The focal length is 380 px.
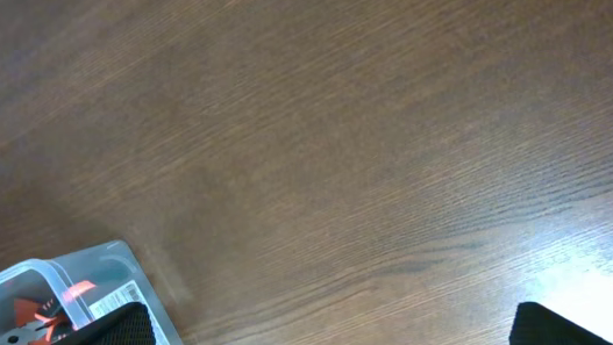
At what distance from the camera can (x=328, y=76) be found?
1.048 feet

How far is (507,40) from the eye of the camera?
29.0 centimetres

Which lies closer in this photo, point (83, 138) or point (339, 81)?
point (339, 81)

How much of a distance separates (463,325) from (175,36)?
1.180ft

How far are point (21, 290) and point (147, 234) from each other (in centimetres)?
15.1

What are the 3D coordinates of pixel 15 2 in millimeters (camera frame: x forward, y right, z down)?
(367, -269, -157)

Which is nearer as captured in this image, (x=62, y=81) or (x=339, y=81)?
(x=339, y=81)

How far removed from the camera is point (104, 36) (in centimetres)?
35.4

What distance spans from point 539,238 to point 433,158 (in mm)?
110

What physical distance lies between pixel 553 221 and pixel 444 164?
0.327 feet

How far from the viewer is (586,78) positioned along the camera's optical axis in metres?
0.281

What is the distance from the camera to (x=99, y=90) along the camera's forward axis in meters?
0.361

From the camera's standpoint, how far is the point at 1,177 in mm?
390

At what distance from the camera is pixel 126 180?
365 millimetres

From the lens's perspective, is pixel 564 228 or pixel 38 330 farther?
pixel 38 330

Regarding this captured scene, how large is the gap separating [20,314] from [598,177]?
1.818 ft

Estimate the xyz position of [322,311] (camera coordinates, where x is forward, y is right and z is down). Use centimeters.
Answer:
(34.2, 1.5, 12.8)

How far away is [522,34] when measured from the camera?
0.943ft

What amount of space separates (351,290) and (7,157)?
0.361 m

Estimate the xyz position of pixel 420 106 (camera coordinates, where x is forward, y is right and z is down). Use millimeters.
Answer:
(307, 94, -54)

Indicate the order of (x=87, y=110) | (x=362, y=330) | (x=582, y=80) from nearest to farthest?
(x=582, y=80), (x=362, y=330), (x=87, y=110)

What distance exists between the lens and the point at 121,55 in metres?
0.353

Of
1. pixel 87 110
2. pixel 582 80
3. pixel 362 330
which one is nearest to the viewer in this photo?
pixel 582 80
